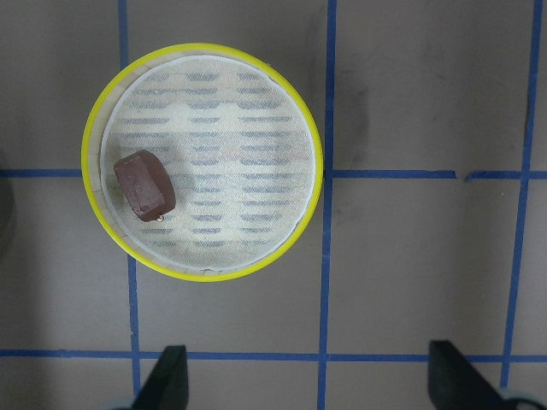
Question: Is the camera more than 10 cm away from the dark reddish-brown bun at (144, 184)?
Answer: Yes

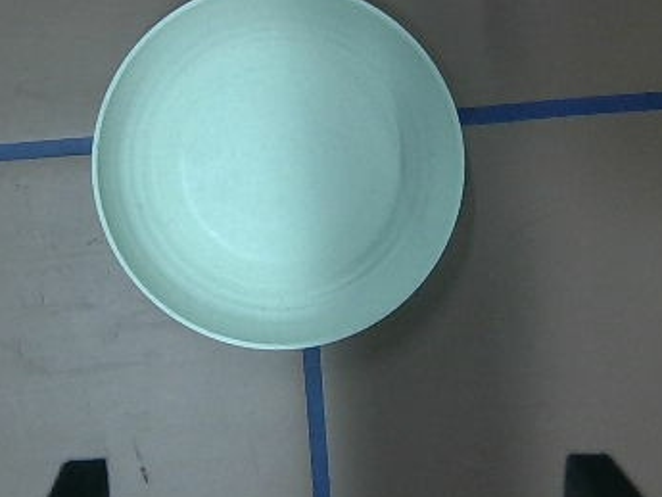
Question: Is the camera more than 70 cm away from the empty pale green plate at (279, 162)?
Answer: No

